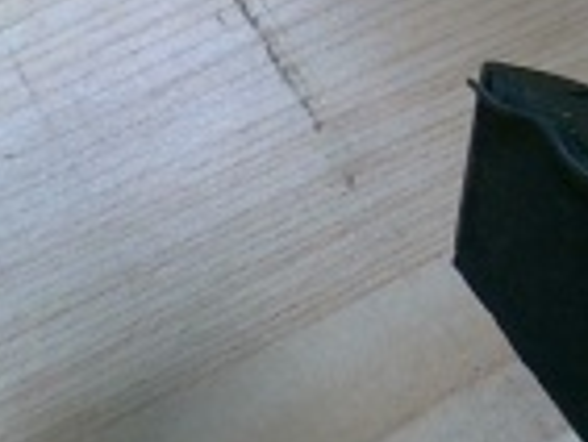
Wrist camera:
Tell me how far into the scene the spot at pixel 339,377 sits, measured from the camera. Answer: 140mm
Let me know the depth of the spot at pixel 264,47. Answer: 157mm
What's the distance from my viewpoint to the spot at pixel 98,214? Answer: 143mm
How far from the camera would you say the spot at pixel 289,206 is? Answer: 148mm
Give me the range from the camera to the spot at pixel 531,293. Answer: 99mm
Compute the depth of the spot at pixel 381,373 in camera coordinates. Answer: 142mm
